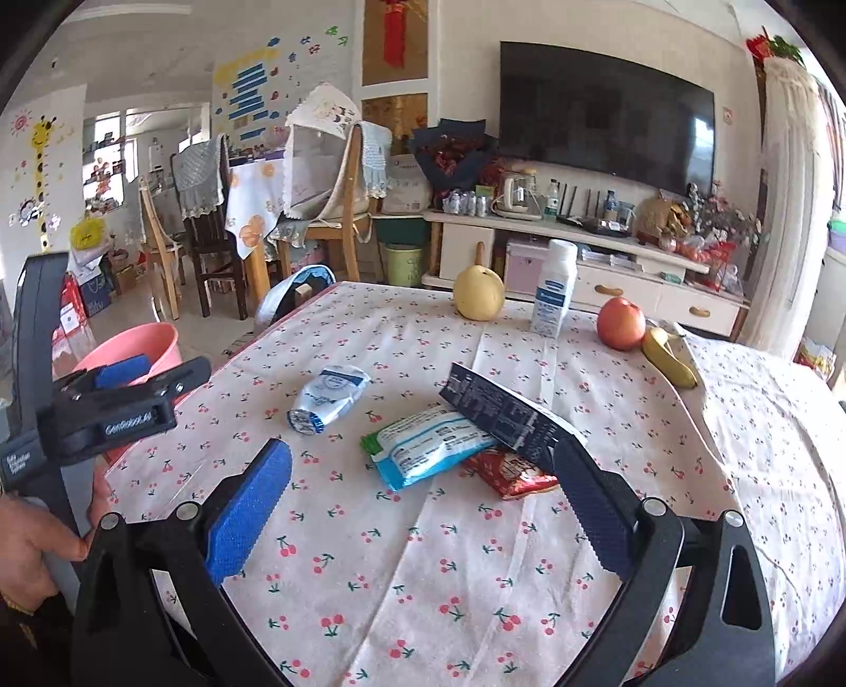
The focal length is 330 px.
left or right: which way must the white bottle shift to be centred horizontally in the frame?
1) left
2) right
1) left
I'm trying to figure out the layout here. Is the crumpled white-and-blue pouch on the left or the right of the pear in the photo?
1) left
2) right
1) left
Compared to the crumpled white-and-blue pouch, is the apple more to the left or to the right in this photo?
1) right
2) left
1) right
To reach the banana, which way would the blue-and-white packet need to slide across the image, right or left?
1) right
2) left
1) right
If someone slid the white bottle over to the crumpled white-and-blue pouch, would it travel up or down in the frame?
1) up
2) down
2) down
in the image, relative to the red wrapper, is the crumpled white-and-blue pouch left or right?
1) left
2) right
1) left
